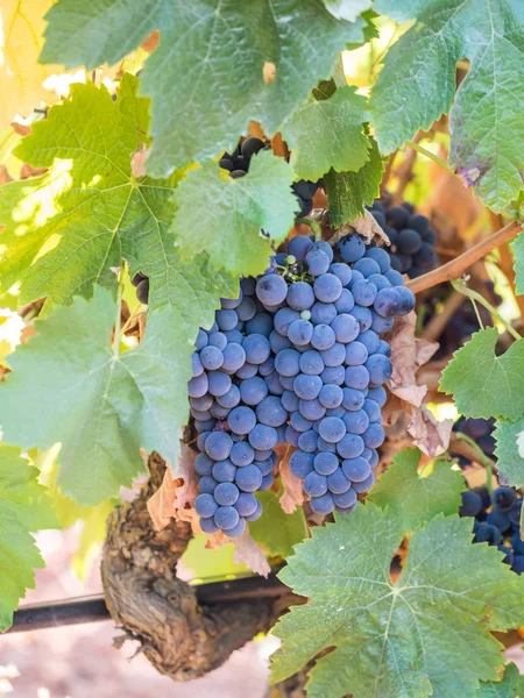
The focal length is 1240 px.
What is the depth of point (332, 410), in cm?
67.4
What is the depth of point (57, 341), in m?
0.63
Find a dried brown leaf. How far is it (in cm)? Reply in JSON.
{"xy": [408, 360], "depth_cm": 71.2}
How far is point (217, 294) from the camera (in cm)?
66.2
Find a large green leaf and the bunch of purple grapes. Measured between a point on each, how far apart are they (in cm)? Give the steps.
Large green leaf: pixel (235, 213), depth: about 63.3 cm
Bunch of purple grapes: pixel (295, 380), depth: about 66.9 cm
Difference in the image plane: about 9.2 cm
Depth difference = 66.9 - 63.3 = 3.6 cm
Straight-line distance = sqrt(difference in the image plane^2 + depth difference^2) = sqrt(9.2^2 + 3.6^2) = 9.9 cm
